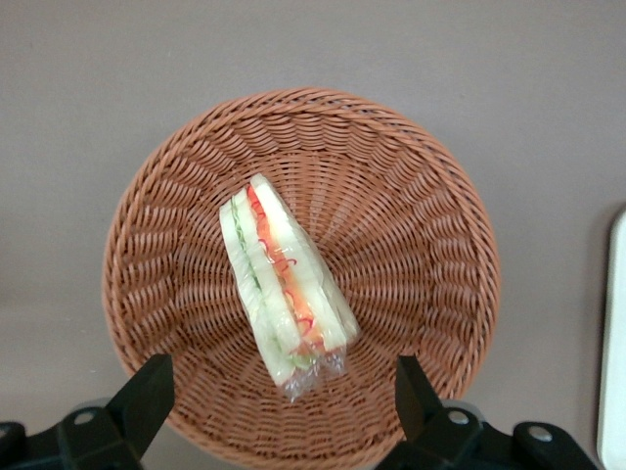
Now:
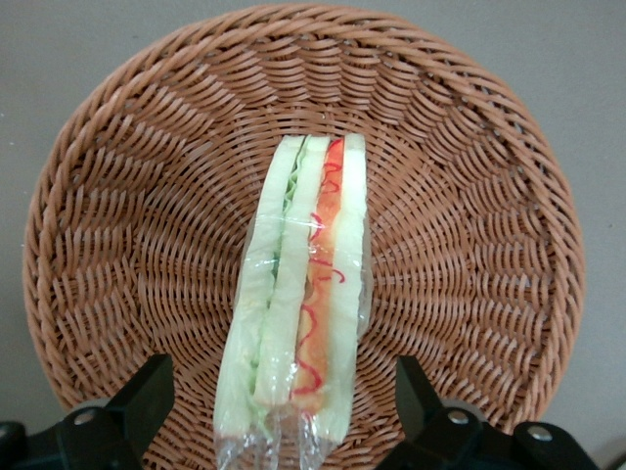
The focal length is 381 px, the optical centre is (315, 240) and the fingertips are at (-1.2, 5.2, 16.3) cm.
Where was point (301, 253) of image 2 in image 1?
[265, 264]
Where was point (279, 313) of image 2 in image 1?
[272, 304]
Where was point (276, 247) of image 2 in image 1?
[251, 271]
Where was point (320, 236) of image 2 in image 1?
[269, 248]
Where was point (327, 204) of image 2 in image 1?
[261, 228]
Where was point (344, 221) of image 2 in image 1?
[277, 230]
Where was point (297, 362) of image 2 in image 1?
[296, 321]
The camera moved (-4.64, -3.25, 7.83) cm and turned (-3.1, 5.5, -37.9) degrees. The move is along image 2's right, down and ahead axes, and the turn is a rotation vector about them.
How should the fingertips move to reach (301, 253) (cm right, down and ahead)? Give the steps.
Match in image 1: (265, 264)
Lens distortion: small
Corrected for the turn = (265, 264) rotated by (3.1, -5.5, 37.9) degrees = (232, 197)
Parallax in x = 232 − 301 = -69 px
Pixels from centre = 232 − 315 = -83 px
Depth = (focal length × move right − pixels from centre × move ahead) / parallax = (381 × (-4.64) − (-83) × 7.83) / (-69) = (-1767.84 − (-649.89)) / (-69) = -1117.95 / (-69) = 16.2 cm
Right of the camera = (x − centre x) × depth / focal length = (301 − 315) × 16.2 / 381 = -0.6 cm
Down from the camera = (y − centre y) × depth / focal length = (253 − 240) × 16.2 / 381 = 0.6 cm
Offset = (right, down, depth) − fingertips = (-0.6, 0.6, 16.2) − (-1.2, 5.2, 16.3) = (0.6, -4.6, -0.1) cm
Would closing now pinch that exact spot? no
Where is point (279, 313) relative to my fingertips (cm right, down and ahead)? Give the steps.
Match in image 1: (272, 304)
Lens distortion: small
Corrected for the turn = (272, 304) rotated by (3.1, -5.5, 37.9) degrees = (213, 233)
Parallax in y = 233 − 313 = -80 px
Pixels from centre = 233 − 240 = -7 px
Depth = (focal length × move down − pixels from centre × move ahead) / parallax = (381 × (-3.25) − (-7) × 7.83) / (-80) = (-1238.25 − (-54.81)) / (-80) = -1183.44 / (-80) = 14.8 cm
Right of the camera = (x − centre x) × depth / focal length = (279 − 315) × 14.8 / 381 = -1.4 cm
Down from the camera = (y − centre y) × depth / focal length = (313 − 240) × 14.8 / 381 = 2.8 cm
Offset = (right, down, depth) − fingertips = (-1.4, 2.8, 14.8) − (-1.2, 5.2, 16.3) = (-0.2, -2.4, -1.5) cm
Would closing now pinch that exact spot? no
